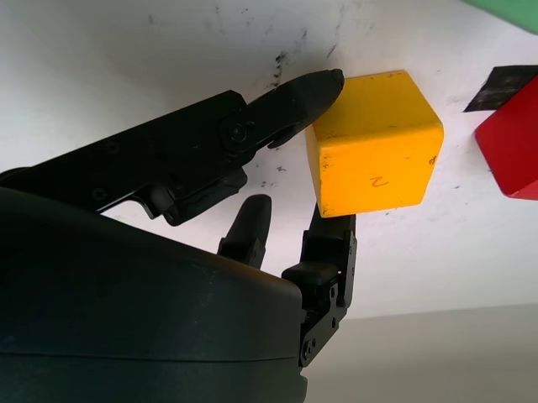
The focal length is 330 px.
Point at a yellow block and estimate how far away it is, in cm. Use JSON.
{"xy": [374, 146], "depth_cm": 12.9}
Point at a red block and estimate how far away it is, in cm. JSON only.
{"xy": [507, 138], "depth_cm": 17.5}
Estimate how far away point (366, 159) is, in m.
0.134
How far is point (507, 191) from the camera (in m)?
0.174
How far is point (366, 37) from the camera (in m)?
0.139
